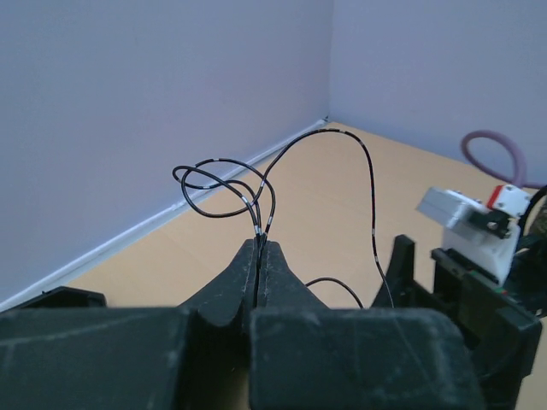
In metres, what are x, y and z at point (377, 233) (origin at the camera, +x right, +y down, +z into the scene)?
(0.188, 0.044, 0.621)

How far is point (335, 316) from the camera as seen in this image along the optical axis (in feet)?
0.111

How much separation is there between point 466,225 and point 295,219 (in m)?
0.423

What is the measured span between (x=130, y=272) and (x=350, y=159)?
0.551 metres

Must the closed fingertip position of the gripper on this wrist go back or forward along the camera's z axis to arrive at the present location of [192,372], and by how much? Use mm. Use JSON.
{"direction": "back", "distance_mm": 108}

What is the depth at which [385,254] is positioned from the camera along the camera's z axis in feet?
1.898

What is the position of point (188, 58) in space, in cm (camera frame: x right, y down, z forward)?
(-16.0, -27.7, 60.8)

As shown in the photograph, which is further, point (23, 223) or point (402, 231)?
point (402, 231)

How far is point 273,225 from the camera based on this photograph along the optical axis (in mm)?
653

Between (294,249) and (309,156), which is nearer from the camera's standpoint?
(294,249)

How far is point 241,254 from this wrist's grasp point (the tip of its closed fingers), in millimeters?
30

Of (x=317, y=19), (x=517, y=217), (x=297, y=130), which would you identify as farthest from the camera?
(x=297, y=130)

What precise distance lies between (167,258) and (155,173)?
17.6 cm

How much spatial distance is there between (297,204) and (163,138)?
0.294 m

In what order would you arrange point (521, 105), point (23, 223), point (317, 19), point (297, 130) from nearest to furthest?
point (23, 223)
point (521, 105)
point (317, 19)
point (297, 130)

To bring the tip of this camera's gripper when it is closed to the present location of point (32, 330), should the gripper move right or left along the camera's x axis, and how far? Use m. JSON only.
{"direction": "left", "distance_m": 0.018}

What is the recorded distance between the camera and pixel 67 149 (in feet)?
1.715

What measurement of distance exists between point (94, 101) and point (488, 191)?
2.506 feet

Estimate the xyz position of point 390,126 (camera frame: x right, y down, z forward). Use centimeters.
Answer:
(30.7, -22.3, 89.6)

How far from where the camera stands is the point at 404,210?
66.5 cm

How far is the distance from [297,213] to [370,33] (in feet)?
1.617

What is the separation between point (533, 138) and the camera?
26.99 inches

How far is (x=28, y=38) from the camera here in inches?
17.00

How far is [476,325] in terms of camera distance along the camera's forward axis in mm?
264

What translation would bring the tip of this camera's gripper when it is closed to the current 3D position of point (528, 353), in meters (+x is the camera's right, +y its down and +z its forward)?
(0.173, 0.079, 0.070)

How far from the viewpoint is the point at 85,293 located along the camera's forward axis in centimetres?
48.3

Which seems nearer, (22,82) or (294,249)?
(22,82)
